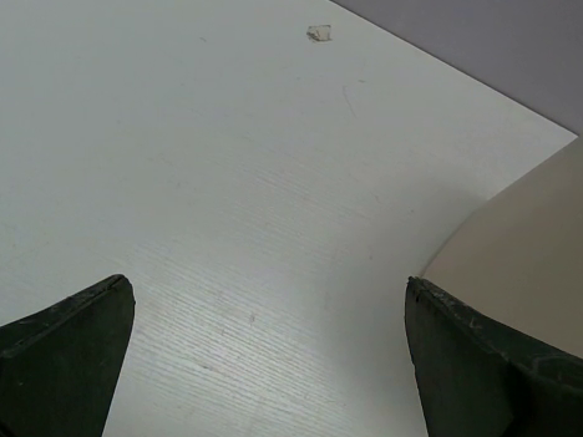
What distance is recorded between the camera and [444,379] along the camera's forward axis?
11.2cm

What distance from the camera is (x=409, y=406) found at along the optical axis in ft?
1.274

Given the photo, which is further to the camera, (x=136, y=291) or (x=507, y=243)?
(x=136, y=291)

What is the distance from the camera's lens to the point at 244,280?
0.391 meters

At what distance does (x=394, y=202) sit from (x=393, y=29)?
0.206 meters

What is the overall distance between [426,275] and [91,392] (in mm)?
351

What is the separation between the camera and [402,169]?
18.67 inches

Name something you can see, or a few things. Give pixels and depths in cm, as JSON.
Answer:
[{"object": "small scrap", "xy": [319, 32], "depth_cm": 51.1}]

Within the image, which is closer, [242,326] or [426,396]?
[426,396]

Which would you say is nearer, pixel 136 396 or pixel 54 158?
pixel 136 396

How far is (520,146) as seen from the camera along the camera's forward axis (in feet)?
1.733

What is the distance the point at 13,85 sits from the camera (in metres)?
0.401

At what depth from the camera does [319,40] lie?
50.7cm

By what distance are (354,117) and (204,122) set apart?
0.147 meters

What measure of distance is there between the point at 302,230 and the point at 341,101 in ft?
0.482

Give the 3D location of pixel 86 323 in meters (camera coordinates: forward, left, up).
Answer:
(0.113, 0.048, -0.025)

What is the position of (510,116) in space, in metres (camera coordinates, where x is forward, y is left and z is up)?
(0.541, -0.240, 0.112)

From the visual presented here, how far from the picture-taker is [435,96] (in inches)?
20.52
